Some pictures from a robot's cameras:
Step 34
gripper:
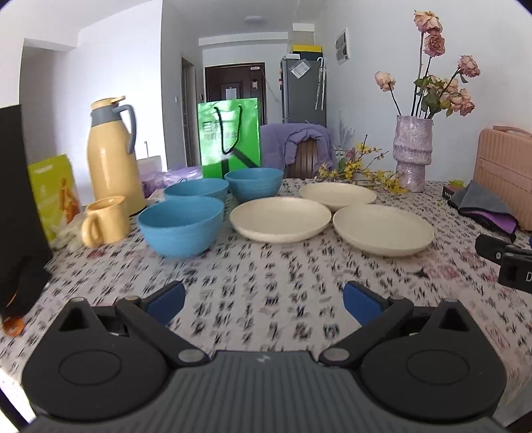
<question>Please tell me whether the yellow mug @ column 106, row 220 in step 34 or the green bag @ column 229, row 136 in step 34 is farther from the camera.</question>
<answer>green bag</answer>
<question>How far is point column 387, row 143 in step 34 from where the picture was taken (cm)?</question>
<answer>149.7</answer>
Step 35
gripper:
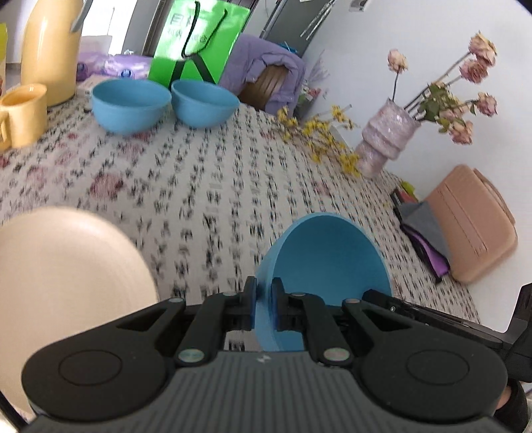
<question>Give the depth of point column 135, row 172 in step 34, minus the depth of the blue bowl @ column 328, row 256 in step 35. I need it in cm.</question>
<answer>36.2</answer>
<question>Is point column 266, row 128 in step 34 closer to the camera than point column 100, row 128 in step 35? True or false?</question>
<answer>False.</answer>
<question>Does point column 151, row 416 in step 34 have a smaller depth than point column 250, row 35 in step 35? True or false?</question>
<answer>True.</answer>
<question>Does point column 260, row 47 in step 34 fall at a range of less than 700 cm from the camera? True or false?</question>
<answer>True.</answer>
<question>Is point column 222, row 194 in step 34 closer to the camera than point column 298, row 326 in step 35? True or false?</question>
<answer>False.</answer>
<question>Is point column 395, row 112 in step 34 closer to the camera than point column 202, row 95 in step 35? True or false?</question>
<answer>False.</answer>
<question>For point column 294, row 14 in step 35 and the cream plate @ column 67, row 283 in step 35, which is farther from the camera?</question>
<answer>point column 294, row 14 in step 35</answer>
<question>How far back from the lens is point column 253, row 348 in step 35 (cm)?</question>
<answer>23.3</answer>
